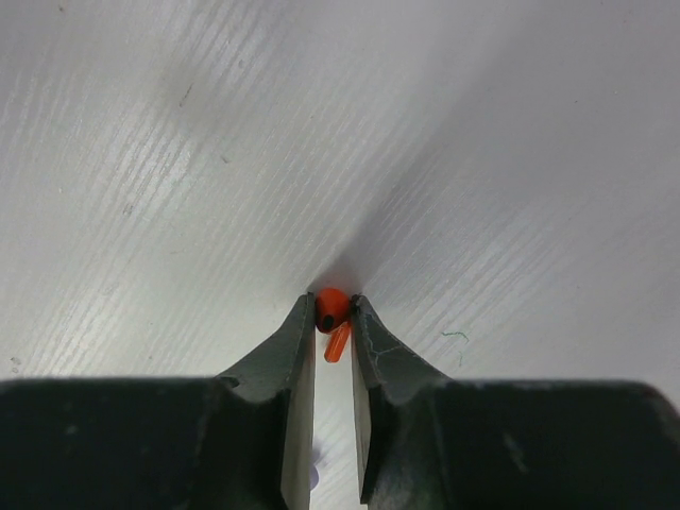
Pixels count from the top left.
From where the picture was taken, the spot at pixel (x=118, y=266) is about 14.6 cm away.
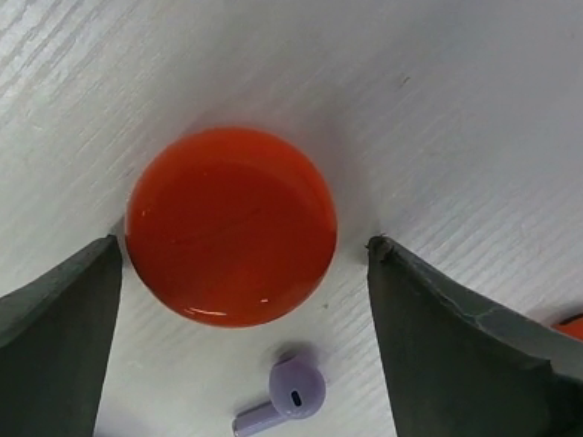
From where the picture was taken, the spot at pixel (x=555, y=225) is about 15.2 cm away.
